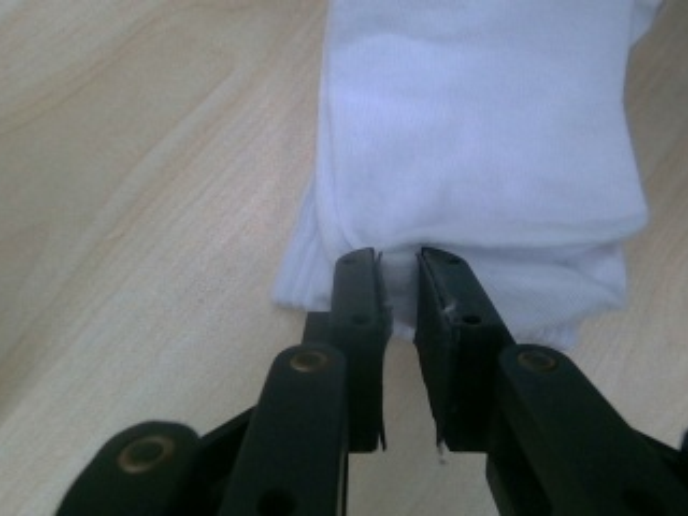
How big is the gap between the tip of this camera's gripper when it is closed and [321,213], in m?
0.025

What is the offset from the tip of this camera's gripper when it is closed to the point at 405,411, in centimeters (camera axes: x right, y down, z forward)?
(0.6, 3.7, 2.1)

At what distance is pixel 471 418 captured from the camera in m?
0.070

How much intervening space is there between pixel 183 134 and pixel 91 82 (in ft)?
0.103

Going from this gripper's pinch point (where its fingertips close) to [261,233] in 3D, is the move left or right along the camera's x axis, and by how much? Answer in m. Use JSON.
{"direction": "left", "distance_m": 0.036}

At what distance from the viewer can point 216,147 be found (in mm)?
140

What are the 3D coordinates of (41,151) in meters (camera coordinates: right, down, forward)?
(-0.087, -0.031, 0.135)

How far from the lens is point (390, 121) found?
0.121 metres

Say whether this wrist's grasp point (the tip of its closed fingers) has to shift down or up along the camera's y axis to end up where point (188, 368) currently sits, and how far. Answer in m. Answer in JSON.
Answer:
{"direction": "down", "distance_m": 0.023}

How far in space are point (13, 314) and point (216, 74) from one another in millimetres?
89

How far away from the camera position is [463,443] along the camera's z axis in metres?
0.072

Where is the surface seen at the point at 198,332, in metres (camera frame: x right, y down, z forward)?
(-0.041, 0.021, 0.132)

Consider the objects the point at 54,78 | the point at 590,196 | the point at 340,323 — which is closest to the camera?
the point at 340,323

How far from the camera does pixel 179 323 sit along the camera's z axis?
13.2 centimetres

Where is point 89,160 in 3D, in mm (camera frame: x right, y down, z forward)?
(-74, -28, 136)

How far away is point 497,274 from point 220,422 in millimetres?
84

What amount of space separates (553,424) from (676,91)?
0.162 m

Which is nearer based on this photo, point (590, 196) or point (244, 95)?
point (590, 196)

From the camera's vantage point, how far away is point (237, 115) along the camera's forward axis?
14.2 cm

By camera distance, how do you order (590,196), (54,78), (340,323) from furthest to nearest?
(54,78) > (590,196) > (340,323)

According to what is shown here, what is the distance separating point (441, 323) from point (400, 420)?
0.237 ft

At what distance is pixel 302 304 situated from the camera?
13.2 centimetres

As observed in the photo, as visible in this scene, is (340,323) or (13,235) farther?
(13,235)

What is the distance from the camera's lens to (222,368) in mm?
131

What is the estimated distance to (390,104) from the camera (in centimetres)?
12.2

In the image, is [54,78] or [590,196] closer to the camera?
[590,196]

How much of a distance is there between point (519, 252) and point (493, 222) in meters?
0.010
